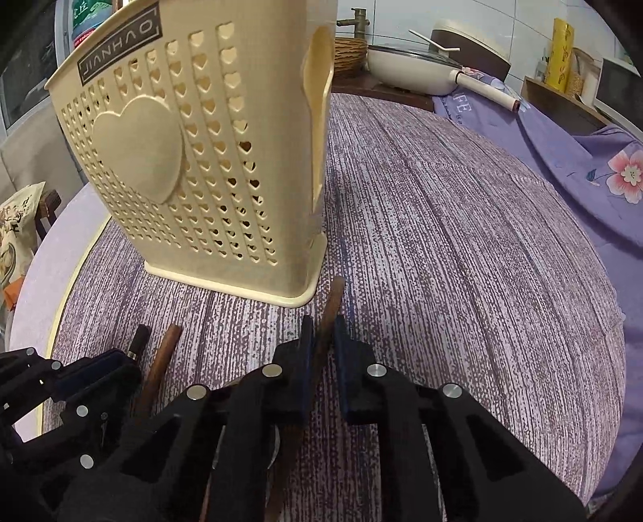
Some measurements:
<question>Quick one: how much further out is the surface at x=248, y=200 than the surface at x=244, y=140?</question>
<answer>2.1 centimetres</answer>
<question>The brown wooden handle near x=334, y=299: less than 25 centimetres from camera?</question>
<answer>yes</answer>
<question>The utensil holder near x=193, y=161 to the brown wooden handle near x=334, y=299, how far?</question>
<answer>10.3 centimetres</answer>
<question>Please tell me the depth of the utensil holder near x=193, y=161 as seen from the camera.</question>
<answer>7.2 centimetres</answer>
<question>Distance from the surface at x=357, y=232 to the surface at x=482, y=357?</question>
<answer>12.1 centimetres</answer>
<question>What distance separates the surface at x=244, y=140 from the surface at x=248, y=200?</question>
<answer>2.5 centimetres</answer>
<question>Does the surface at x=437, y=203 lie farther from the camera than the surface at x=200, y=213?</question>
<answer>yes</answer>
